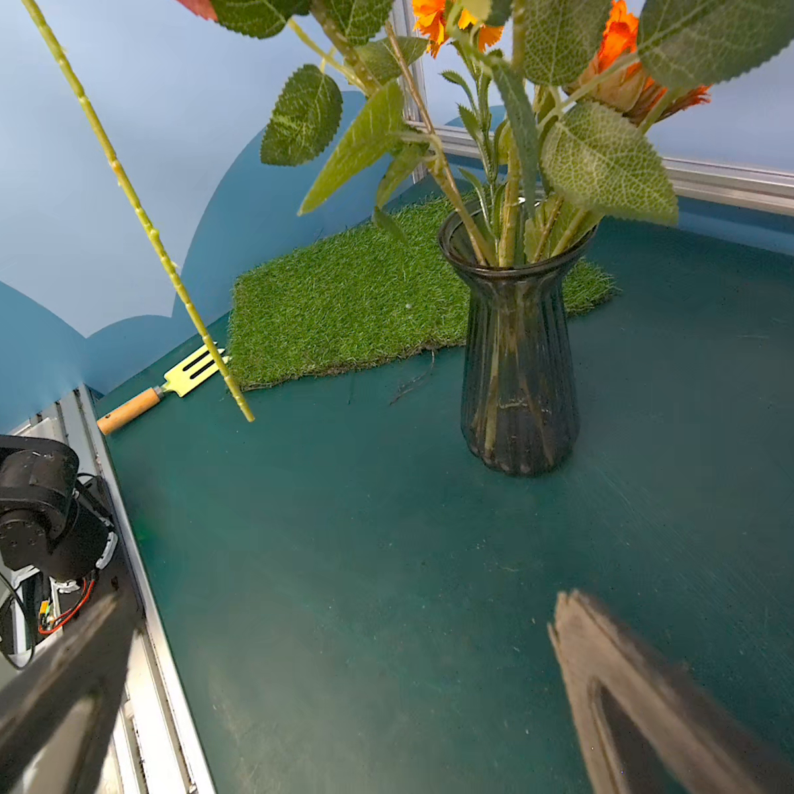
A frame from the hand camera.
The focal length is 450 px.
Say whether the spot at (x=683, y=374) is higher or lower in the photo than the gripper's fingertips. In the photo, the spot at (x=683, y=374) appears higher than the gripper's fingertips.
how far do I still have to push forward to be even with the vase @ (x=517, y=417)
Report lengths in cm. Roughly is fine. 26 cm more.
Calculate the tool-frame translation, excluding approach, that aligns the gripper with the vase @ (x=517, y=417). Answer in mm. In the gripper's frame, pointing the fingers straight at the vase @ (x=517, y=417) calls for a shift of 151 mm right and 102 mm down.
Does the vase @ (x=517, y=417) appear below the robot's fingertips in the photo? No.
